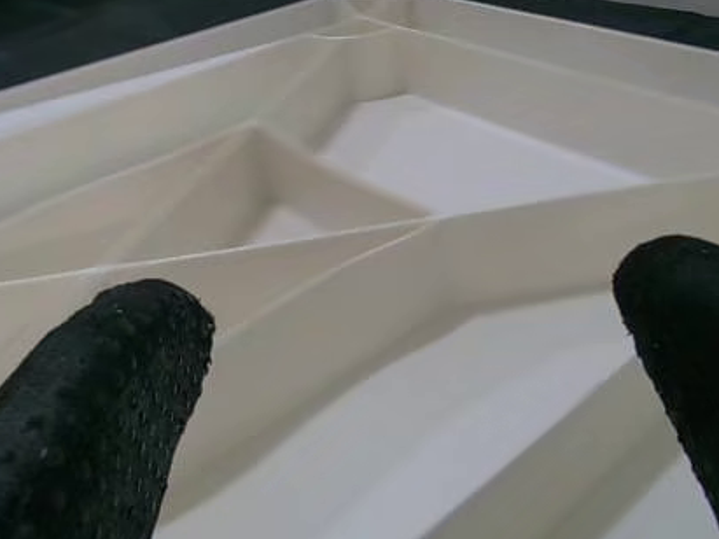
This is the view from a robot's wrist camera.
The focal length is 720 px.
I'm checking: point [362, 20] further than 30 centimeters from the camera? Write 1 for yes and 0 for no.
1

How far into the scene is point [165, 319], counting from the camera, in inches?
3.5 inches

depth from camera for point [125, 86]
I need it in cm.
31.2 centimeters

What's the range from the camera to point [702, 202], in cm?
22.4 centimeters

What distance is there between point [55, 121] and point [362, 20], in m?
0.169 meters

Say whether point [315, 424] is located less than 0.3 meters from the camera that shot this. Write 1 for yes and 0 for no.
1

